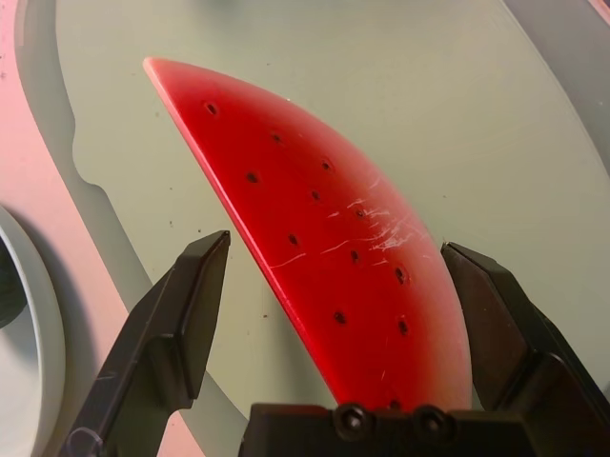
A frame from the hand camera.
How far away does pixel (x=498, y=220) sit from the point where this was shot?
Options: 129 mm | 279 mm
129 mm
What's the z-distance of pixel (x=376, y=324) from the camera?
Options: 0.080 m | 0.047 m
0.080 m
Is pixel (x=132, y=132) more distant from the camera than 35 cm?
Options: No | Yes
No
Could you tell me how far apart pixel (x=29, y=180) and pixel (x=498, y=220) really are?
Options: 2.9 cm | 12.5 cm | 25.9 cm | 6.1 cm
25.9 cm
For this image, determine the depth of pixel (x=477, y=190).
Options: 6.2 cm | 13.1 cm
13.1 cm
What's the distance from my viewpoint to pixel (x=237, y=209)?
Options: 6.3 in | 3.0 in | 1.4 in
3.0 in
